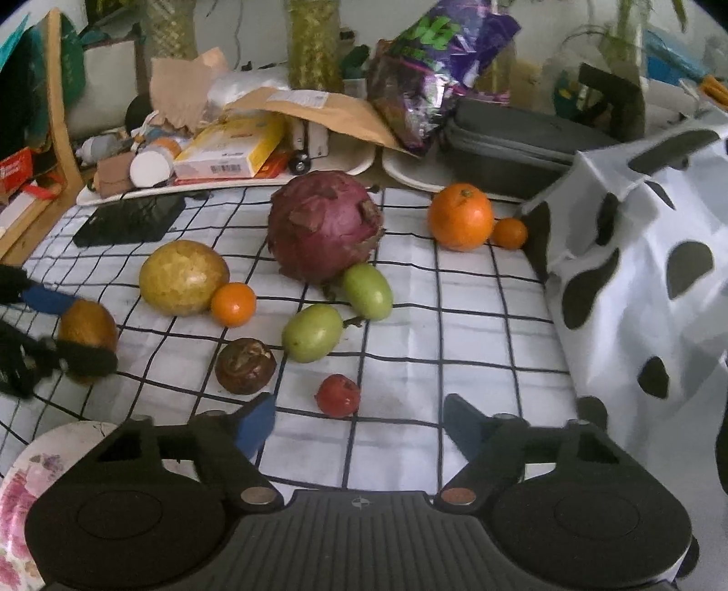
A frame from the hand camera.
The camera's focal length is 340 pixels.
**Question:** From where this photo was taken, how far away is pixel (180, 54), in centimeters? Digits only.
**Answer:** 34.4

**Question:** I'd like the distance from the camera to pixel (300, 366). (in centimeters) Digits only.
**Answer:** 19.9

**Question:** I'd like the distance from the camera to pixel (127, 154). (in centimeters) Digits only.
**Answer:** 31.1

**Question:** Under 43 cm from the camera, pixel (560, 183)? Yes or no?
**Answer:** Yes

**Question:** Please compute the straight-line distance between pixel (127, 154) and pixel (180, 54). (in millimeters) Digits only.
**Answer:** 198

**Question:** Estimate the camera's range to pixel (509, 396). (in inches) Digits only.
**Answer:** 7.1

